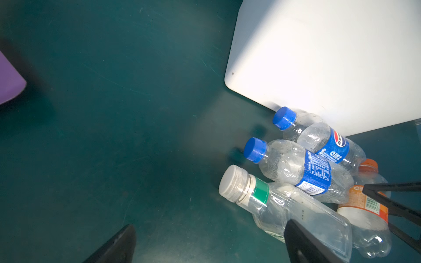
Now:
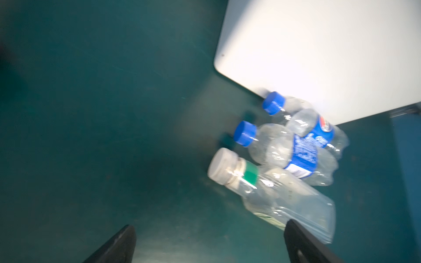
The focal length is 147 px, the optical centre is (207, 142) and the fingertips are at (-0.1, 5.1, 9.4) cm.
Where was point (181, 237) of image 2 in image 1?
[192, 254]
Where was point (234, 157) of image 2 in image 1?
[244, 175]
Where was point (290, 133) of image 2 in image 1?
[301, 150]
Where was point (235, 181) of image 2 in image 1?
[246, 198]
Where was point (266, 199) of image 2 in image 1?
[277, 219]
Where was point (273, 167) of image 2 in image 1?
[284, 185]
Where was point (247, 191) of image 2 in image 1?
[257, 208]
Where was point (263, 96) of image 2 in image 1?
[273, 109]
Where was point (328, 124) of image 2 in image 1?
[342, 138]
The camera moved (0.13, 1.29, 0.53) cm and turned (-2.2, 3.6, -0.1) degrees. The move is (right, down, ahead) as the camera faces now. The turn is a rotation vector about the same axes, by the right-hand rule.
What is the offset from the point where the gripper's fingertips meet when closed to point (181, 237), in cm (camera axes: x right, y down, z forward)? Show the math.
Match in image 1: (192, 254)
Lens distortion: small
With the camera's turn undone = (192, 254) rotated by (2.2, -3.6, 0.1) degrees = (183, 246)
Disparity in y = 246 − 237 = 9 px, too small to triangulate
Depth by eye ≈ 16.5 cm
Right of the camera ≈ -2.9 cm
Down from the camera ≈ 9.9 cm
From the fingertips = (right, down, depth) − fingertips = (-2.9, 9.9, 16.5) − (-0.1, 5.1, 9.4) = (-2.8, 4.8, 7.1) cm
Between the fingers? no
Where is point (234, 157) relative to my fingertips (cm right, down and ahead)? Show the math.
Match in image 1: (244, 175)
Lens distortion: small, but non-square pixels can throw off triangulation
Depth by eye ≈ 17.4 cm
Right of the camera = (x − centre x) × depth ÷ focal length = (234 − 207) × 17.4 ÷ 147 = 3.2 cm
Down from the camera = (y − centre y) × depth ÷ focal length = (157 − 142) × 17.4 ÷ 147 = 1.8 cm
From the fingertips = (right, down, depth) − fingertips = (3.2, 1.8, 17.4) − (-0.1, 5.1, 9.4) = (3.3, -3.3, 8.0) cm
Between the fingers? no
